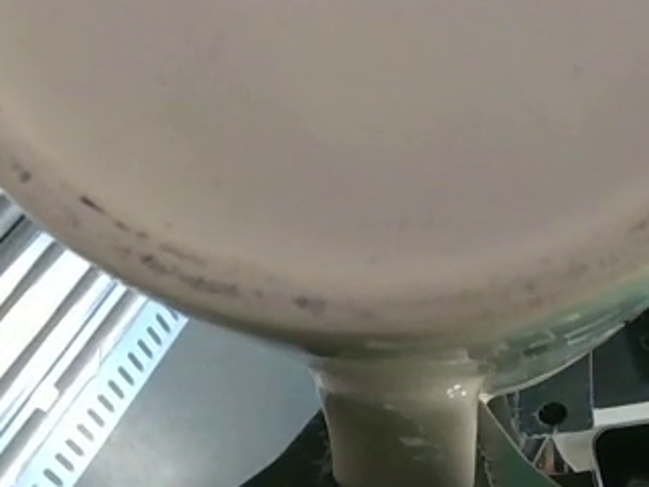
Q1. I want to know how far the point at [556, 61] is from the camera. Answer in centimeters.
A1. 7.1 cm

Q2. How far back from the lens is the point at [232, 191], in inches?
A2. 2.9 in

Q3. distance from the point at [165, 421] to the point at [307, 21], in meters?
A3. 0.511 m

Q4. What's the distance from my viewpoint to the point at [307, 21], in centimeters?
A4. 7.5 cm

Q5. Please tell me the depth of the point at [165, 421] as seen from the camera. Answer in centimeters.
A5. 55.4 cm

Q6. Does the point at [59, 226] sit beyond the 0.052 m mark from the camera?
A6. yes

